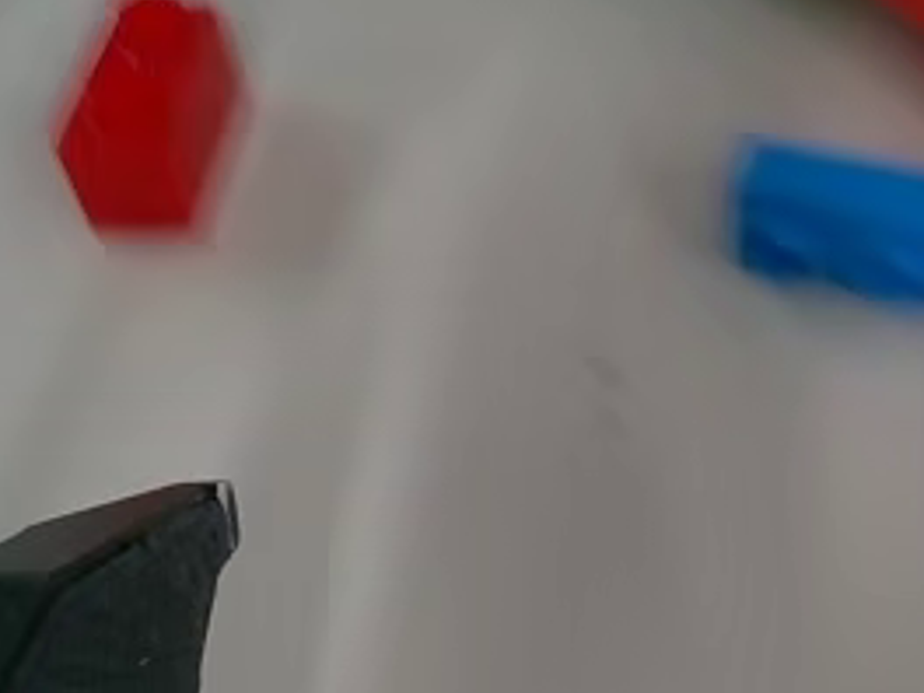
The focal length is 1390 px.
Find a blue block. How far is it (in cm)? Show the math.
Pixel: (817, 218)
Opposite edges: (844, 287), (867, 164)
Apparent size = √((867 - 844)² + (287 - 164)²) = 125 px
Real size ≈ 1.7 cm
Depth = focal length × real size / apparent size = 1390 × 1.7 / 125 = 18.9 cm
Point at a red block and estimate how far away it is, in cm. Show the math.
Pixel: (162, 96)
Opposite edges: (111, 229), (192, 2)
Apparent size = √((192 - 111)² + (229 - 2)²) = 241 px
Real size ≈ 3.5 cm
Depth = focal length × real size / apparent size = 1390 × 3.5 / 241 = 20.2 cm
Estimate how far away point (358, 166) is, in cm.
21.4
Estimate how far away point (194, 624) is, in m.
0.094
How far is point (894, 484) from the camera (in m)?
0.167
